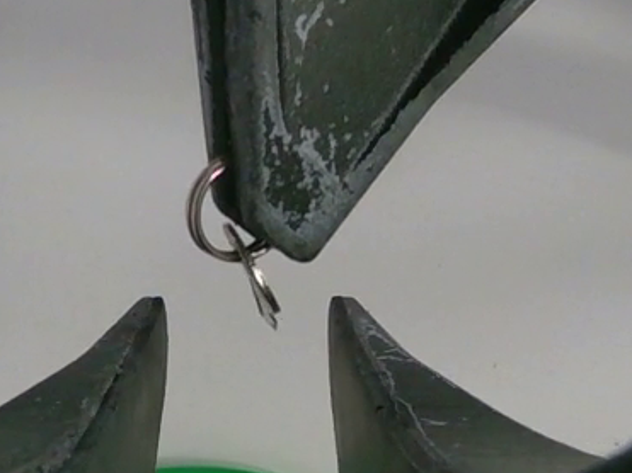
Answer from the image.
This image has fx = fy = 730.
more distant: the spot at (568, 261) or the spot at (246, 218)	The spot at (568, 261)
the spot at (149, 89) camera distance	17 inches
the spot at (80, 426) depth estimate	3 inches
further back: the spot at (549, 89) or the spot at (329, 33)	The spot at (549, 89)
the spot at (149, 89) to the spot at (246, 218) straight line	15 inches
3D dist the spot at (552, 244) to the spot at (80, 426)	14 inches
